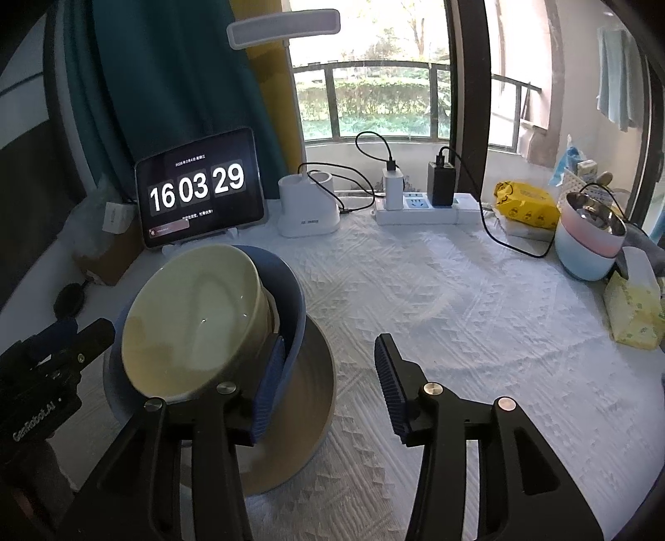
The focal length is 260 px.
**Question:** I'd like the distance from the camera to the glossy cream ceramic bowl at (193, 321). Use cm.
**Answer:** 17.3cm.

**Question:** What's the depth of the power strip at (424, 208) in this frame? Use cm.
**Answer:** 38.0cm.

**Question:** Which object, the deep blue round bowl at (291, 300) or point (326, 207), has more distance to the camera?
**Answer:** Point (326, 207).

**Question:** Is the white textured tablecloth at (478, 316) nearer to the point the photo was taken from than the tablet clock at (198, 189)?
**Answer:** Yes.

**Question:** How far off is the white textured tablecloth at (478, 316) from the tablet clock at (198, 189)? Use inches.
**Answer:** 18.1in.

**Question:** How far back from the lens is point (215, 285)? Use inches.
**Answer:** 6.9in.

